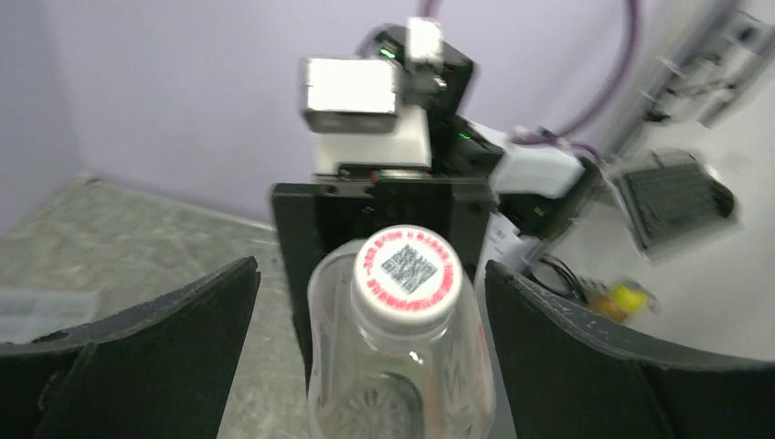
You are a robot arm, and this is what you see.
Is the whitish round cap at <408, 273> small enough across to fit a 70 mm opening? Return JSON.
Answer: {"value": true}
Compute the depth of the whitish round cap at <408, 273> in camera coordinates. (Unit: mm) Return JSON.
Answer: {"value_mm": 100}
